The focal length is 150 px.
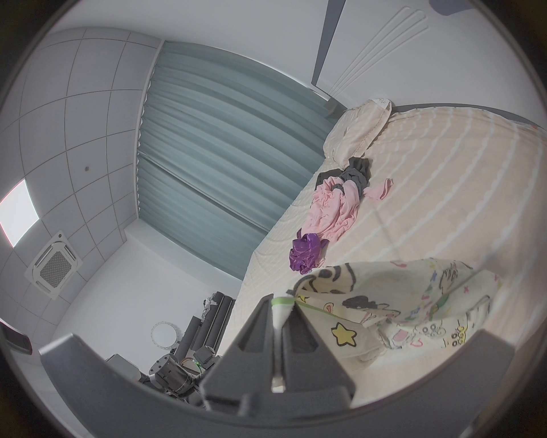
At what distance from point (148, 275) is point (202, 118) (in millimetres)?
3029

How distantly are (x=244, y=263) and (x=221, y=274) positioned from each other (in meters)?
0.69

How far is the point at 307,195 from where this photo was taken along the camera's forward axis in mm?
1164

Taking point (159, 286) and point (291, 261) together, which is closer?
point (291, 261)

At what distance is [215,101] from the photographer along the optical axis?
1294mm

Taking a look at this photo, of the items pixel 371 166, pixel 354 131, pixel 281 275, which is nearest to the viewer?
pixel 371 166

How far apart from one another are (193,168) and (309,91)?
5.444ft

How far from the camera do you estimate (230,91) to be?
1221 millimetres

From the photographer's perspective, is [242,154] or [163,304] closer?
[242,154]

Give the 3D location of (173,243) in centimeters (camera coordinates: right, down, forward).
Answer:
(-209.9, 50.2, 273.9)

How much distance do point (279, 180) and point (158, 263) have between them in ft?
9.79

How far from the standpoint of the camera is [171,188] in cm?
201.3

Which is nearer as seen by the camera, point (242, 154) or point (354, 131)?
point (354, 131)

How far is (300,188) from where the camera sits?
168.6 centimetres

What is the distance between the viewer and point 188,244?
104.50 inches

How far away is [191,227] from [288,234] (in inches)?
79.64

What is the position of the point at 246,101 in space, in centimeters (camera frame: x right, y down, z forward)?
(-27.4, -122.7, 126.8)

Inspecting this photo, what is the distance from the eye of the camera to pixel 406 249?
25.0 cm

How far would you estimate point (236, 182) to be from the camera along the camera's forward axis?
178.9 cm

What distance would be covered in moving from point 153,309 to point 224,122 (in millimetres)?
3287

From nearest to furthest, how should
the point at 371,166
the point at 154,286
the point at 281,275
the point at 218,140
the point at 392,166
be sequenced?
the point at 392,166
the point at 371,166
the point at 281,275
the point at 218,140
the point at 154,286

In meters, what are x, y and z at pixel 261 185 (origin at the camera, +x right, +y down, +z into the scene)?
(-0.139, -0.411, 1.755)

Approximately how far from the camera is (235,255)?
254.7 centimetres
